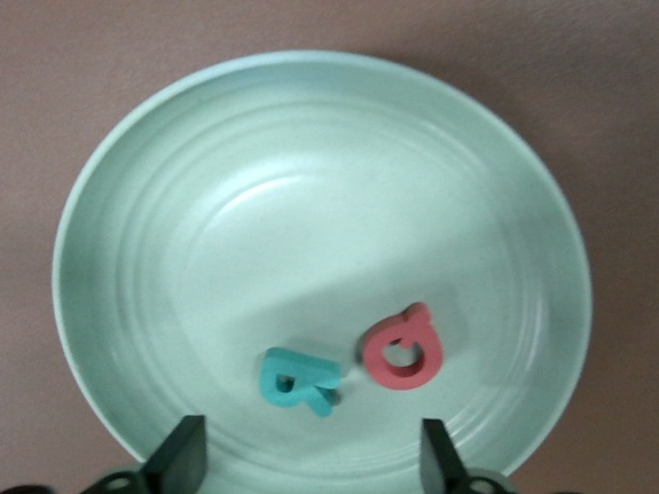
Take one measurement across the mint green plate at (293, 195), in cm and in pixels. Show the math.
Real span: about 19.4 cm
Edge pixels: (103, 141), (542, 439)
Apparent span = sqrt((542 - 103)^2 + (439 - 141)^2) = 531 px
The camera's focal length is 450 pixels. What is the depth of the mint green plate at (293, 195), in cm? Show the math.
Distance from the camera = focal length * real span / apparent span = 450 * 19.4 / 531 = 16.4 cm
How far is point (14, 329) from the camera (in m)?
0.206
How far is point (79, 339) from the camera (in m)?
0.178
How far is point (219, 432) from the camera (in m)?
0.214
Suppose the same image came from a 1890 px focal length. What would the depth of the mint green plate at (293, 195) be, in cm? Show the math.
Distance from the camera = focal length * real span / apparent span = 1890 * 19.4 / 531 = 69.1 cm
